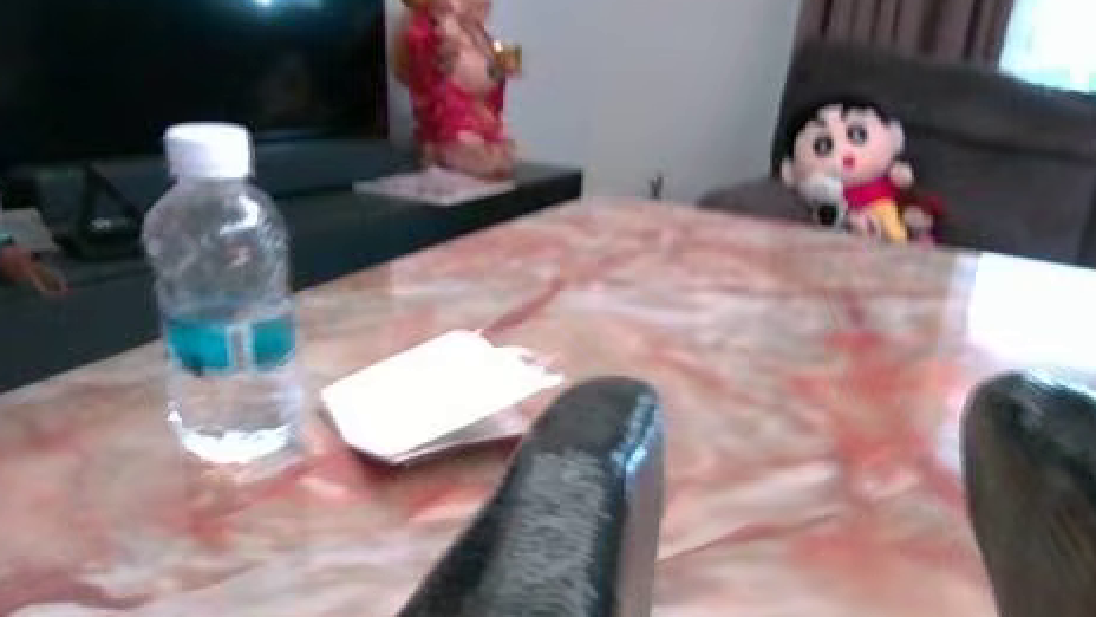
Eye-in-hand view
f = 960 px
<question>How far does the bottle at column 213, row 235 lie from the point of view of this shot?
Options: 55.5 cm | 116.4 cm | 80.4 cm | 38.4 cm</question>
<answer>38.4 cm</answer>
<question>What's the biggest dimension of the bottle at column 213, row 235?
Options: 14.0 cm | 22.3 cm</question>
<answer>14.0 cm</answer>
